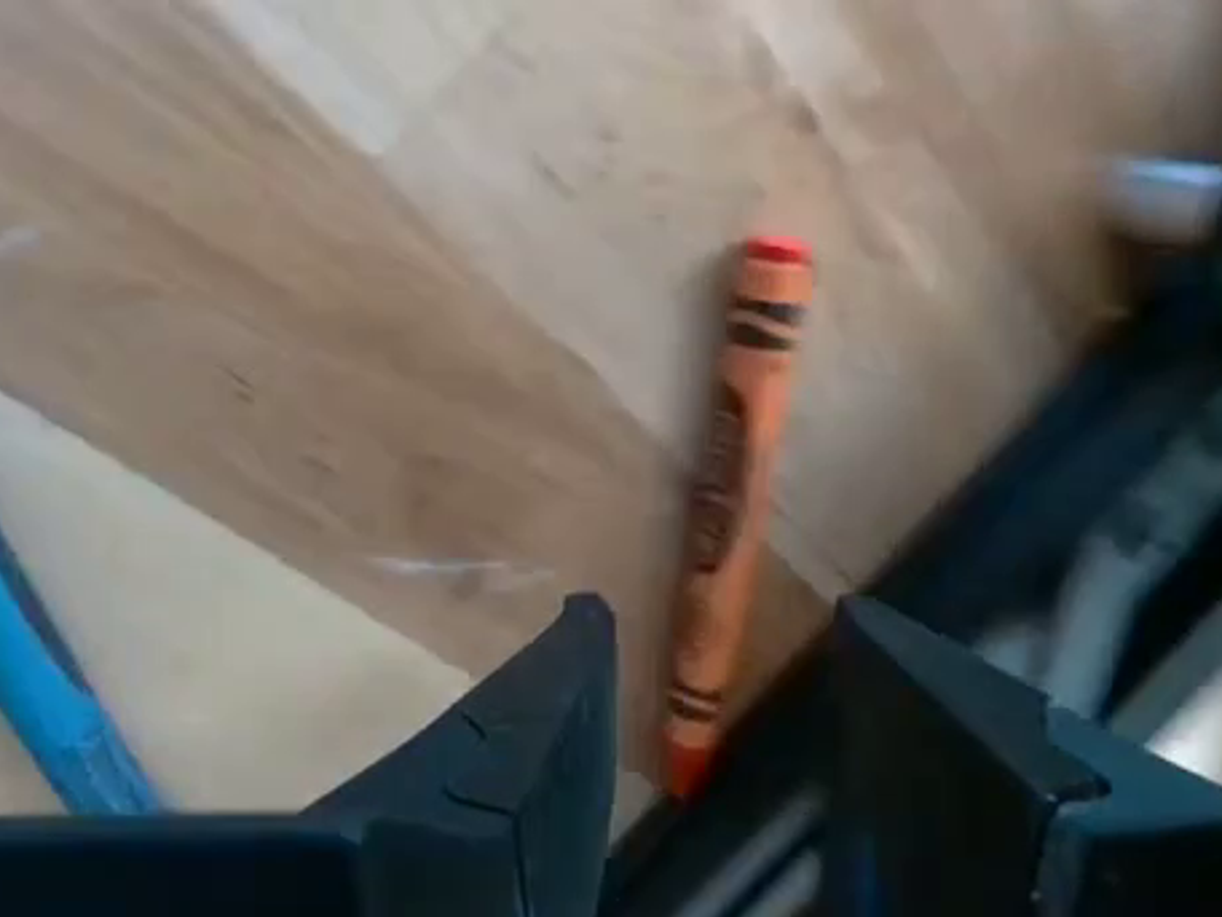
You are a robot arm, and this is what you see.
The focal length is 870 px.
Operator: To put the orange-red crayon at <727, 510> where the black frame rail at <992, 580> is, should it go right or left in the photo?
Robot: right
Operator: Would the robot find the orange-red crayon at <727, 510> narrow enough for its fingers, which open to 3 centimetres?
Robot: yes
